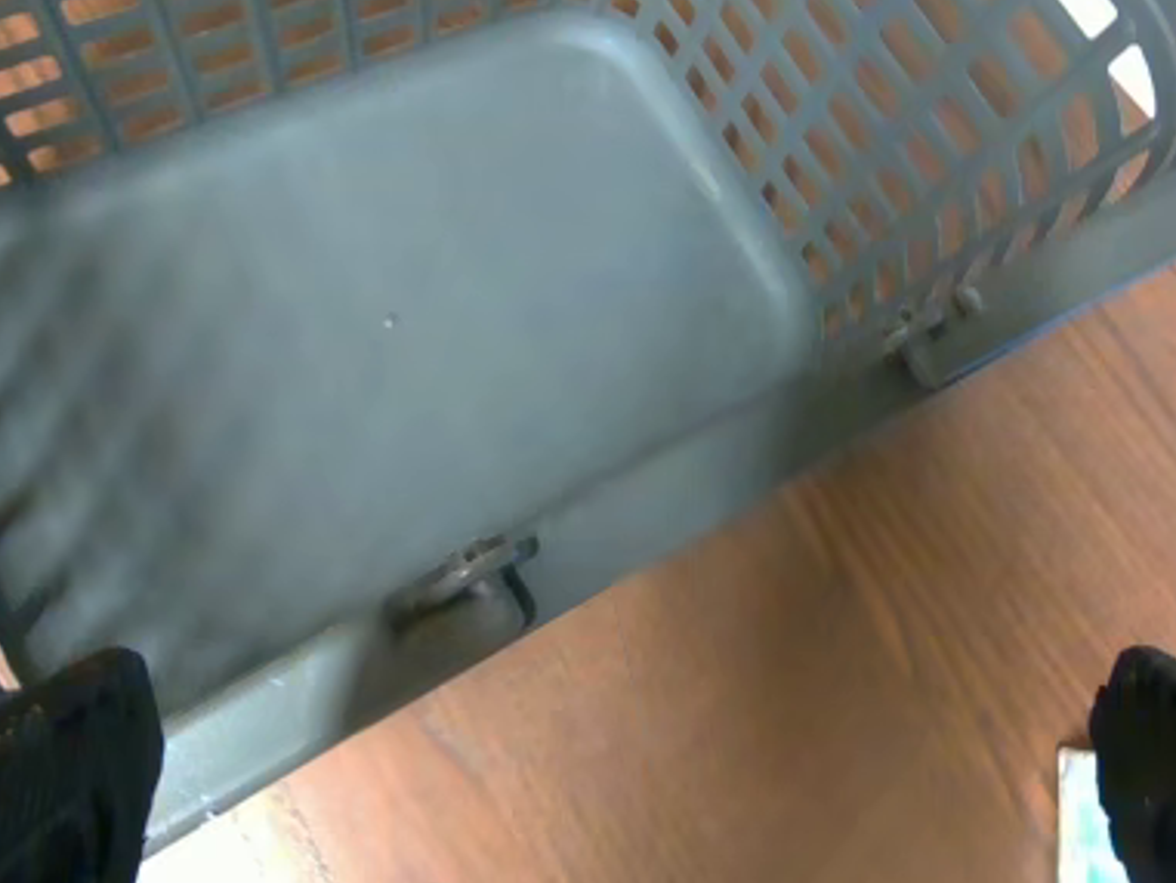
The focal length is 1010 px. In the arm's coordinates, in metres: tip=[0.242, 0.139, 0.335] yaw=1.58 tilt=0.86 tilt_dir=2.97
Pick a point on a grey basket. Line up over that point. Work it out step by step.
Grey basket: at (325, 186)
Where the gripper would land: (430, 746)
Error right in the image: about -0.069 m
Error up in the image: about 0.240 m
Image right, in the arm's axes = (cos(yaw), sin(yaw)) = (cos(1.58), sin(1.58)) = (-0.009, 1.000)
Image up, in the arm's axes = (-sin(yaw), cos(yaw)) = (-1.000, -0.009)
Move = error right * image right + error up * image up = -0.069 * (-0.009, 1.000) + 0.240 * (-1.000, -0.009) = (-0.239, -0.071) m
Goal = tip + move = (0.242, 0.139) + (-0.239, -0.071) = (0.003, 0.068) m
Distance to move = sqrt((-0.239)^2 + (-0.071)^2) = 0.249 m
Lined up already (within 0.02 m)? 0.249 >= 0.02, so no
